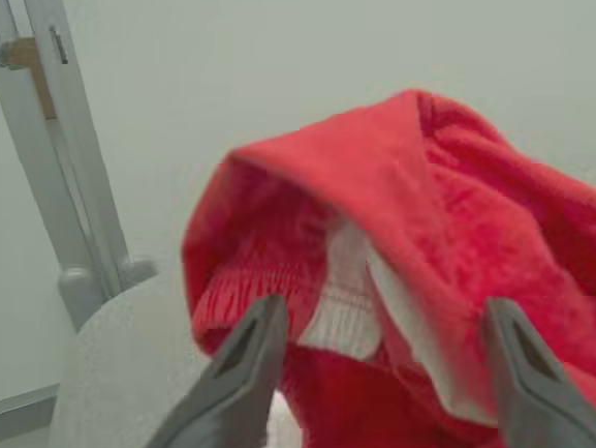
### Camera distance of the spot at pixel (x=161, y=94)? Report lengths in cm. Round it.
Somewhere near 61 centimeters.

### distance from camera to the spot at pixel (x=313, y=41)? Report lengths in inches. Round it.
Approximately 25 inches.

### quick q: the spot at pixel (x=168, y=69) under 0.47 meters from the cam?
no

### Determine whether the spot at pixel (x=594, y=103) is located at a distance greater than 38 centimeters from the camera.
yes

